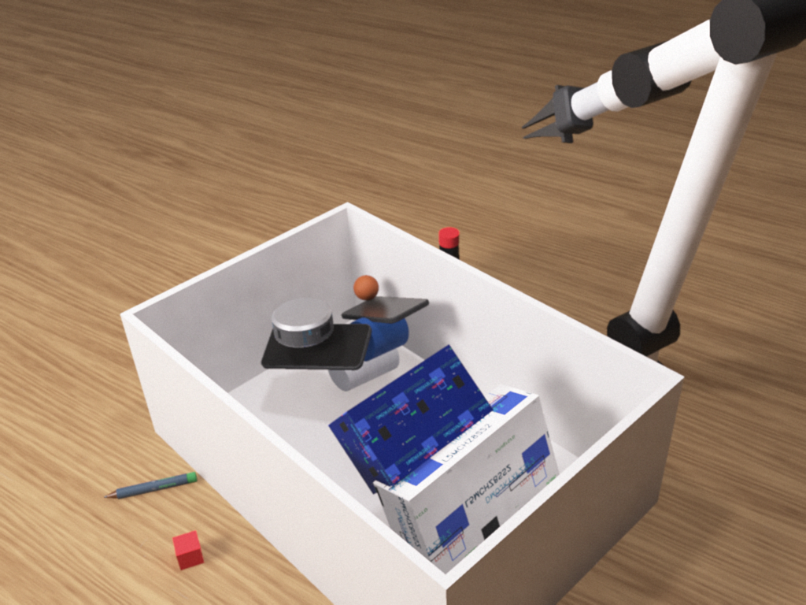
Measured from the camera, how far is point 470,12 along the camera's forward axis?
9.005ft

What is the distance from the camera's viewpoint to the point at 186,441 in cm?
116.3

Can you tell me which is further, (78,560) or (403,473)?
(78,560)

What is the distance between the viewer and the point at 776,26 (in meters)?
0.85

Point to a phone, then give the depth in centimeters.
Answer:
(386,309), 123.1 centimeters

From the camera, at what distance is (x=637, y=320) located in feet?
3.90

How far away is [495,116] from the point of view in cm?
209.5

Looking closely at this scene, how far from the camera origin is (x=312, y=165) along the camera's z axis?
6.308 feet

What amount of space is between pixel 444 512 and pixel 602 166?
113.9cm

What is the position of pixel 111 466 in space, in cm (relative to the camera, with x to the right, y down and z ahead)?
(-41.5, 23.4, 120.4)

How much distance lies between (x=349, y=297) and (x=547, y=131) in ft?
1.40

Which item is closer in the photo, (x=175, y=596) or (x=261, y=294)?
(x=175, y=596)

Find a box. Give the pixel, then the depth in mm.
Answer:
(411, 419), 963 mm

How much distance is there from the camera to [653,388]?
1014 mm

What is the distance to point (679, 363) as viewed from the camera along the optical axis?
133.4 cm

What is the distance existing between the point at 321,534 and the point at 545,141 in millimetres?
1287

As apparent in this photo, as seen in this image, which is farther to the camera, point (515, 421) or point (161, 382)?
point (161, 382)

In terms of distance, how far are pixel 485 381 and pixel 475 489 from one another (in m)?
0.31

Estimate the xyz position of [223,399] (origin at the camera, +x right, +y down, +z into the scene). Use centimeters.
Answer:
(-20.9, 11.3, 98.3)
